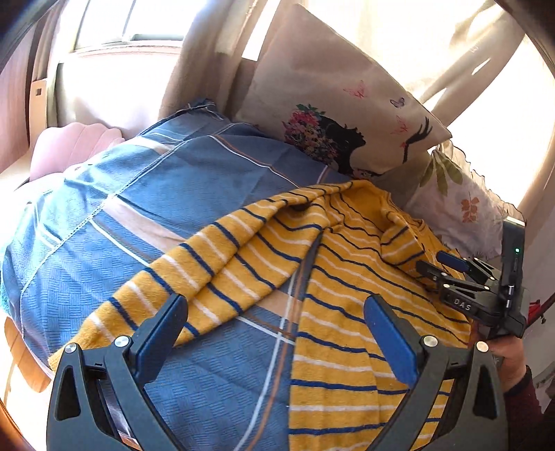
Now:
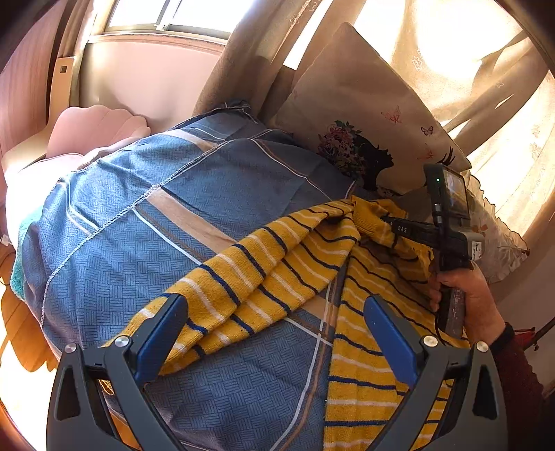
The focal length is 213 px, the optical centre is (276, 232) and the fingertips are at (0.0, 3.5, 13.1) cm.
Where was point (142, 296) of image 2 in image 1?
[97, 302]
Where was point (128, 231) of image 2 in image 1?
[86, 242]
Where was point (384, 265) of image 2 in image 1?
[363, 250]
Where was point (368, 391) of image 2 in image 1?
[340, 394]
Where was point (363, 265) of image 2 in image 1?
[335, 252]
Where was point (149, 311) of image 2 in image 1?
[96, 316]
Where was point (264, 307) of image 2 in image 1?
[211, 307]
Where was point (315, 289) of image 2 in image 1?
[272, 284]
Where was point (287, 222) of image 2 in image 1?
[238, 215]
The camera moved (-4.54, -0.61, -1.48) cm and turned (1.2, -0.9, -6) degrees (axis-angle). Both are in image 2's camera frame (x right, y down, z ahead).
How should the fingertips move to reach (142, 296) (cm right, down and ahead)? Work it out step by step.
In image 1: (97, 302)
Lens distortion: too large to triangulate
Estimated depth ≈ 13.6 cm
Right of the camera ≈ -10.3 cm
Down from the camera ≈ 4.9 cm
Offset = (right, down, depth) − fingertips = (-10.3, 4.9, 13.6) − (0.0, 3.5, 13.1) = (-10.3, 1.4, 0.5) cm
Between the fingers? no
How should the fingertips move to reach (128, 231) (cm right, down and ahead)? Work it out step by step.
In image 1: (86, 242)
Lens distortion: too large to triangulate
Estimated depth ≈ 16.3 cm
Right of the camera ≈ -13.7 cm
Down from the camera ≈ -0.1 cm
Offset = (right, down, depth) − fingertips = (-13.7, -0.1, 16.3) − (0.0, 3.5, 13.1) = (-13.7, -3.6, 3.2) cm
Between the fingers? no
